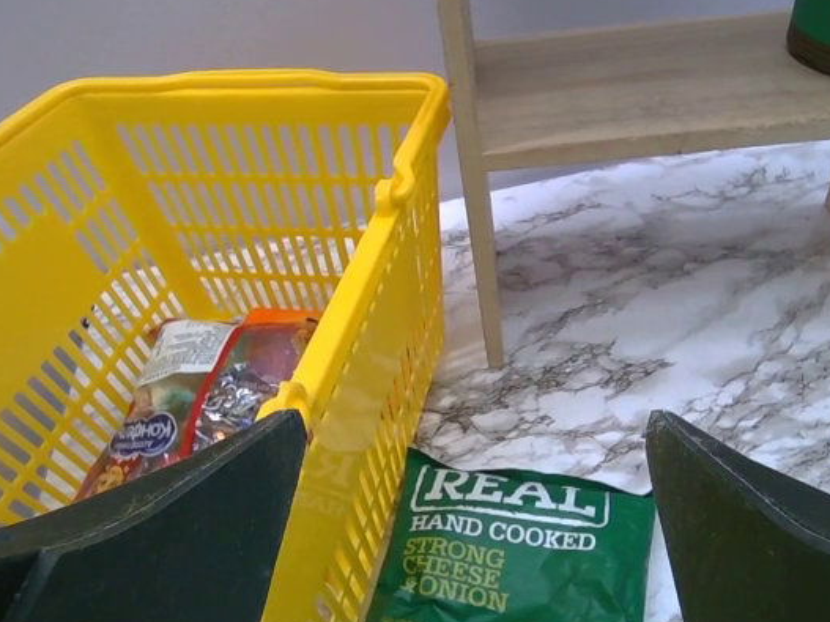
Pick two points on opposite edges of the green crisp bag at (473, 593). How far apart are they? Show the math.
True size ≈ 16.6 cm
Endpoints: (379, 586), (643, 606)
Apparent size = √((643 − 379)² + (606 − 586)²) = 265 px
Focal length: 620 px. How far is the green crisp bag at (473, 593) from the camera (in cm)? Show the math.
Distance from the camera = focal length × true size ÷ apparent size = 620 × 16.6 ÷ 265 = 38.8 cm
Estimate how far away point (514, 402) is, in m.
0.535
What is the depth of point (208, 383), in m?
0.463
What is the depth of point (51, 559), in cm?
6.7
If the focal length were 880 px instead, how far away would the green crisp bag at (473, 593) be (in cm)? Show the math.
Distance from the camera = focal length × true size ÷ apparent size = 880 × 16.6 ÷ 265 = 55.1 cm
